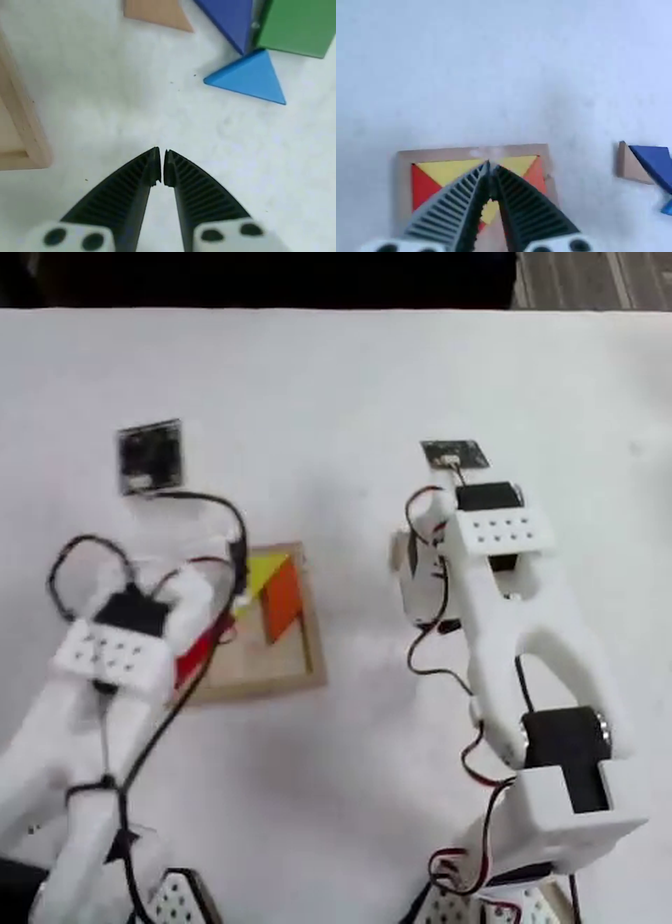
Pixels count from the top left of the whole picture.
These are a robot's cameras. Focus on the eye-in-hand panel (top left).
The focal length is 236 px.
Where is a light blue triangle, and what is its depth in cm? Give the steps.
Position in the image: (252, 79)
Endpoints: (244, 93), (255, 50)
Size in pixels = √((255 − 244)² + (93 − 50)²) = 44 px
Physical size ≈ 2.3 cm
Depth = focal length × physical size ÷ size in pixels = 236 × 2.3 ÷ 44 = 12.3 cm
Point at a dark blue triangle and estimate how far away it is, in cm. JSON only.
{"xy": [228, 15], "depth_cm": 11.3}
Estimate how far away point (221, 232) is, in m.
0.074
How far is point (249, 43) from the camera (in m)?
0.124
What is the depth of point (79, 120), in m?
0.149
